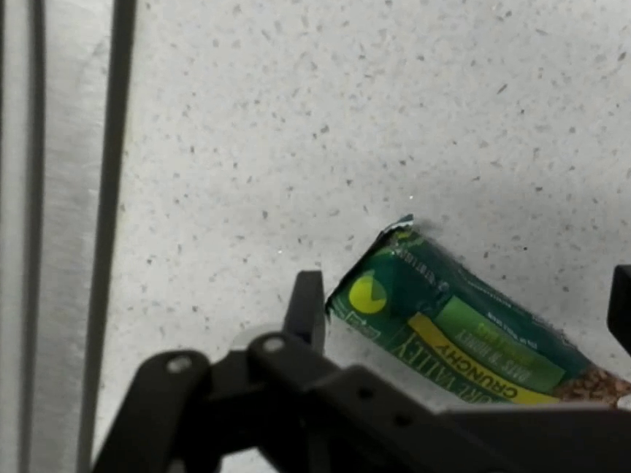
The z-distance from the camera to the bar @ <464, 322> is 186 mm.
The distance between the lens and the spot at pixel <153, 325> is 238 mm.
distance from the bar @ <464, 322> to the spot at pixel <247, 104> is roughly 111 mm
